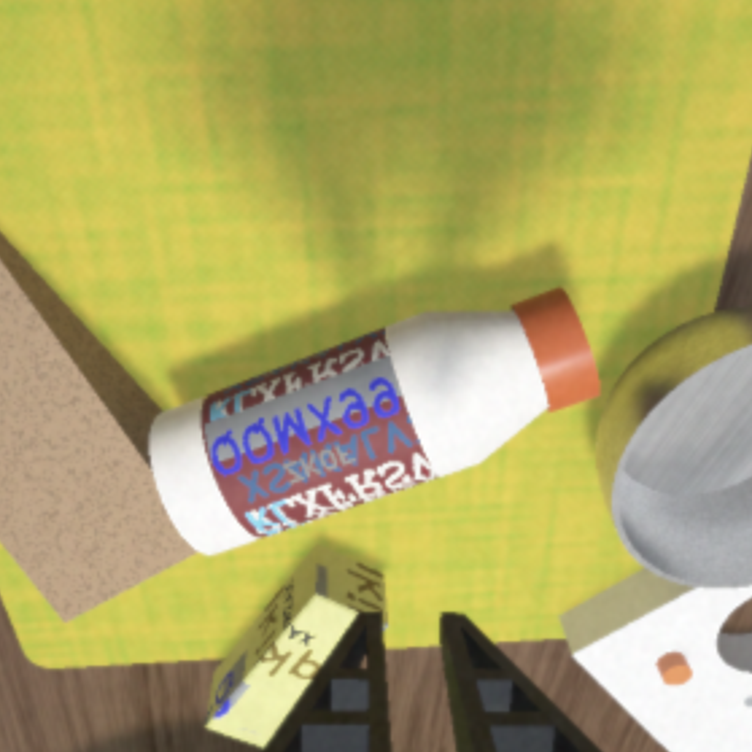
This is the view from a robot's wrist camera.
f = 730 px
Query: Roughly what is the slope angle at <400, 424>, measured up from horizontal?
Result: approx. 19 degrees
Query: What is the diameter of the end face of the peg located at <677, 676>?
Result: approx. 1 cm
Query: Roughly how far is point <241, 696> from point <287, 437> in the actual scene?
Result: approx. 12 cm
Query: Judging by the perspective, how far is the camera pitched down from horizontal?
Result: approx. 62 degrees
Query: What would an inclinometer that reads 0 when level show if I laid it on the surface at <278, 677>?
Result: approx. 0 degrees
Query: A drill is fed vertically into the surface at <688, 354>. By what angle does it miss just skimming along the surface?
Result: approx. 4 degrees
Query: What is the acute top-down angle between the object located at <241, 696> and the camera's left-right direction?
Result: approx. 56 degrees
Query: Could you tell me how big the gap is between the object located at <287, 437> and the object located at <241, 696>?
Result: approx. 3 cm
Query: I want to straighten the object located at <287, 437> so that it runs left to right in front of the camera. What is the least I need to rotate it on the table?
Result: approx. 21 degrees
